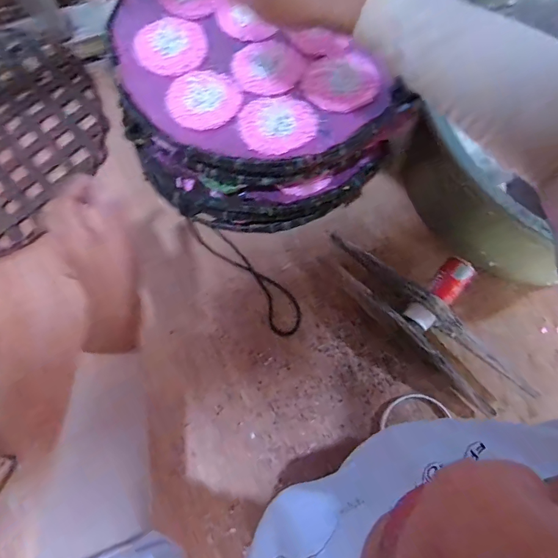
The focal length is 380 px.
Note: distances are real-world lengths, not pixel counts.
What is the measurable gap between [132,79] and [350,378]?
0.43m

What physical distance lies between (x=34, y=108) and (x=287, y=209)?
1.363 feet

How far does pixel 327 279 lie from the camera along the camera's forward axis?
501 millimetres

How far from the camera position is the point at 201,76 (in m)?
0.43

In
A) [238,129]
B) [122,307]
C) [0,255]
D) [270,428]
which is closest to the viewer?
[122,307]

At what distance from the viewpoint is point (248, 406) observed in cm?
45.4

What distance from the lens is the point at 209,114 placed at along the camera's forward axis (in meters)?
0.41

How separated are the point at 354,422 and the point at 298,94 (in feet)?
1.25

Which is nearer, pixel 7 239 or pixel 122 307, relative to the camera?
pixel 122 307

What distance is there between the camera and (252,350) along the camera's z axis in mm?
471

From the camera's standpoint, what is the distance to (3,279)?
1.619 ft

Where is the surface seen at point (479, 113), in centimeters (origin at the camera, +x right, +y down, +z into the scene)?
(14.0, -11.6, 26.9)

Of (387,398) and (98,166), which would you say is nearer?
(387,398)

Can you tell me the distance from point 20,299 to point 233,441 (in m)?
0.33

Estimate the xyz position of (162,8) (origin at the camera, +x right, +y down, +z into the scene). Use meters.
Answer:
(-0.143, -0.330, 0.469)

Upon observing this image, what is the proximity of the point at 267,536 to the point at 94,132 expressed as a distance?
1.791ft

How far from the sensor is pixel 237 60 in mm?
439

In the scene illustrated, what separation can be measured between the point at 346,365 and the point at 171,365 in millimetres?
213

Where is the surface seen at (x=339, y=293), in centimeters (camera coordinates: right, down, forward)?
(7.7, 1.9, 49.5)

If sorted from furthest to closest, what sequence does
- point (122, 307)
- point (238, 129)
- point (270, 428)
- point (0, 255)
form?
point (0, 255), point (270, 428), point (238, 129), point (122, 307)

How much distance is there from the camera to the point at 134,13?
464 mm

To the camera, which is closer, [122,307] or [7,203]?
[122,307]

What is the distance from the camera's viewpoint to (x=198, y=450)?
43.8cm
